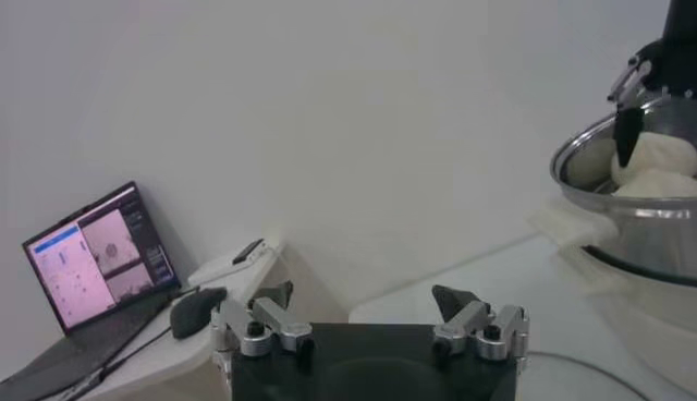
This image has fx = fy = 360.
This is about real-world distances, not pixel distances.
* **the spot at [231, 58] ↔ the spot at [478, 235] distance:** 0.57 m
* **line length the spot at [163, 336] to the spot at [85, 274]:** 0.41 m
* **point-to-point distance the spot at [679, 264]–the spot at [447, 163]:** 0.42 m
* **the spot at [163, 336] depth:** 0.55 m
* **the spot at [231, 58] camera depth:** 0.66 m
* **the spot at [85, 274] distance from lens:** 0.81 m
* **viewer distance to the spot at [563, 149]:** 0.41 m
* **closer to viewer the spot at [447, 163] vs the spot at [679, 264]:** The spot at [679, 264]
